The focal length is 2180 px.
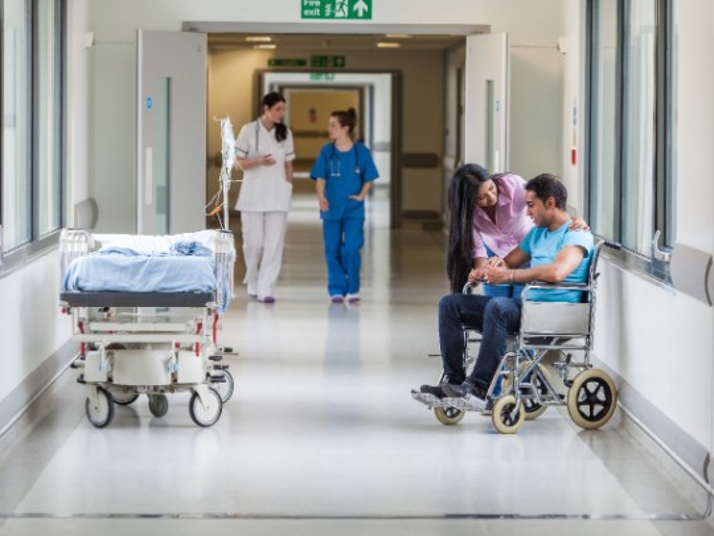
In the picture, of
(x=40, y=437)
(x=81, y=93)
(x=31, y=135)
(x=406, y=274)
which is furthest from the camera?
(x=406, y=274)

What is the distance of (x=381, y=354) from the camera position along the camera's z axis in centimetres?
1339

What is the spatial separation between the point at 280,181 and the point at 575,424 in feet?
23.2

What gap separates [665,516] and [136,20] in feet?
27.7

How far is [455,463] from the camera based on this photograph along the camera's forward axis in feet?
29.2

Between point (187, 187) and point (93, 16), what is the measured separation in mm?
1349

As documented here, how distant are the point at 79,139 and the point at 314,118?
46393mm

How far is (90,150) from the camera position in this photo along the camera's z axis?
15184 millimetres

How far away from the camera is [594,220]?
1344 centimetres

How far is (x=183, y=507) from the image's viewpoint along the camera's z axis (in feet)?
25.6

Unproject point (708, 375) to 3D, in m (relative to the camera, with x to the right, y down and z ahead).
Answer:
(1.32, 0.40, 8.19)

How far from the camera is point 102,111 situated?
15330 mm

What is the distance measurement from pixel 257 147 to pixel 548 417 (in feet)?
22.4

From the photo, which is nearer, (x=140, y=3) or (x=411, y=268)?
(x=140, y=3)

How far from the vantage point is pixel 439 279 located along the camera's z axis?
65.1ft

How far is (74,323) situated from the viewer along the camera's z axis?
9.71 meters

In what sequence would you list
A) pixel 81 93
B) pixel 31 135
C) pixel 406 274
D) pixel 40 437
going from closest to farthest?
pixel 40 437, pixel 31 135, pixel 81 93, pixel 406 274

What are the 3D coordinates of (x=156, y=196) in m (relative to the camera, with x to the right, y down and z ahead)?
(-1.39, -0.50, 15.16)

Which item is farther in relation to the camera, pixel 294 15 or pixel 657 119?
pixel 294 15

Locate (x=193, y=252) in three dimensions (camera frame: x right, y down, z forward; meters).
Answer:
(-0.74, -0.07, 9.89)

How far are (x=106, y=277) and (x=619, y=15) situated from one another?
4055 millimetres

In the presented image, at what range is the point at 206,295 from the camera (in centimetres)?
946

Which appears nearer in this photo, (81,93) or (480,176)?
(480,176)
